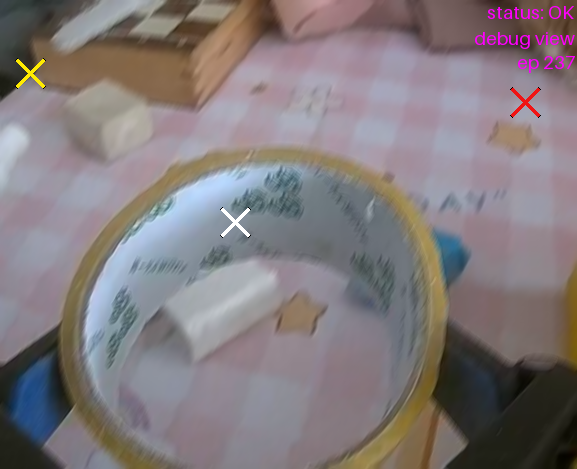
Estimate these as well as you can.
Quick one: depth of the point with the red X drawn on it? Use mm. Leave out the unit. 427
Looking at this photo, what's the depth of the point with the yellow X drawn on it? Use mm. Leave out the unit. 498
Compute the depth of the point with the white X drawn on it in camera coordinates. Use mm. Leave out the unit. 140
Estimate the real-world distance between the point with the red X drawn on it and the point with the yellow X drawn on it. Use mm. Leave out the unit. 403
